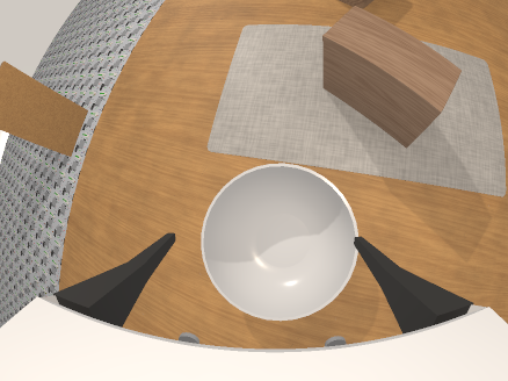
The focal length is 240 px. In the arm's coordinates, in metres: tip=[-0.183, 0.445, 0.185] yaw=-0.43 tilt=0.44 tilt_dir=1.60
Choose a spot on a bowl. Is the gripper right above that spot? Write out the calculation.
Bowl: at (280, 242)
Going straight down, the gripper lands at: (290, 234)
Offset right in the image ≈ -0.011 m
Offset up in the image ≈ -0.009 m
Image right, in the arm's axes = (cos(yaw), sin(yaw)) = (cos(-0.43), sin(-0.43)) = (0.909, -0.417)
Image up, in the arm's axes = (-sin(yaw), cos(yaw)) = (0.417, 0.909)
Move = offset right · image right + offset up · image up = -0.011 · (0.909, -0.417) + (-0.009) · (0.417, 0.909) = (-0.014, -0.004) m
Goal = tip + move = (-0.183, 0.445) + (-0.014, -0.004) = (-0.197, 0.441) m
Length of the move = √((-0.014)² + (-0.004)²) = 0.015 m
Lined up (within 0.02 m)? 0.015 < 0.02, so yes
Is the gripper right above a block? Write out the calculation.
Block: at (386, 74)
Going straight down, the gripper lands at: (290, 234)
Offset right in the image ≈ 0.099 m
Offset up in the image ≈ 0.135 m
Image right, in the arm's axes = (cos(yaw), sin(yaw)) = (cos(-0.43), sin(-0.43)) = (0.909, -0.417)
Image up, in the arm's axes = (-sin(yaw), cos(yaw)) = (0.417, 0.909)
Move = offset right · image right + offset up · image up = 0.099 · (0.909, -0.417) + 0.135 · (0.417, 0.909) = (0.146, 0.081) m
Goal = tip + move = (-0.183, 0.445) + (0.146, 0.081) = (-0.037, 0.526) m
Length of the move = √(0.146² + 0.081²) = 0.167 m
Lined up (within 0.02 m)? 0.167 ≥ 0.02, so no
